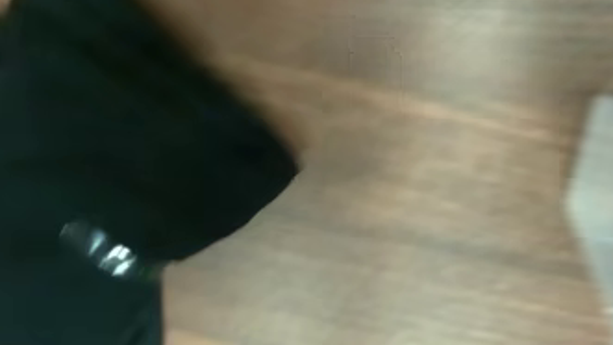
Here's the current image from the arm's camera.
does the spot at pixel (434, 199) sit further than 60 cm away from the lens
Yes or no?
No.
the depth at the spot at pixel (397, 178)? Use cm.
30.3 cm from the camera.
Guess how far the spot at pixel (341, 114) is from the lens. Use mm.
Roughly 296 mm.
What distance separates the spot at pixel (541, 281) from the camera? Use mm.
Its depth is about 310 mm.
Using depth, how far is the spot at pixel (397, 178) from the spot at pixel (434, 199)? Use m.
About 0.022 m.
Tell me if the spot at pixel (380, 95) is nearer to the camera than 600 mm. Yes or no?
Yes.
